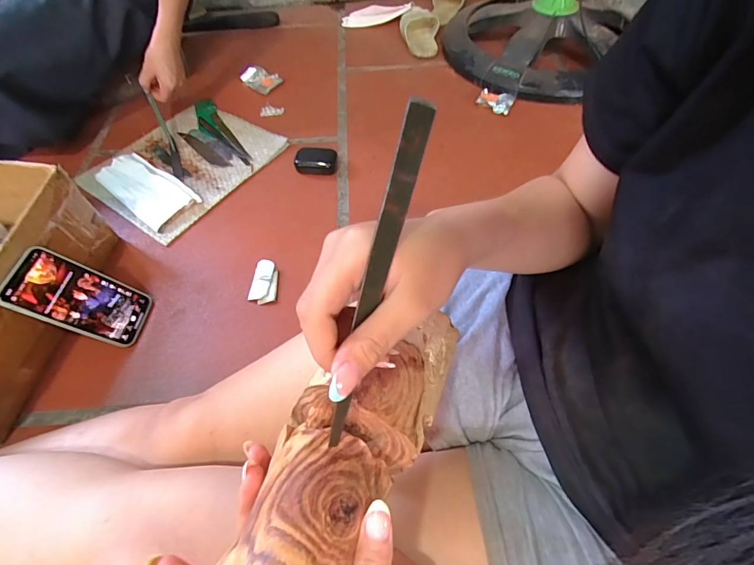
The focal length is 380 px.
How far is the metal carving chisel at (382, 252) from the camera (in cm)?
20.1
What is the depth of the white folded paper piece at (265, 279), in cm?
56.6
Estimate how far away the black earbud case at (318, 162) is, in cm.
72.2
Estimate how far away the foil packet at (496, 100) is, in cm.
79.9
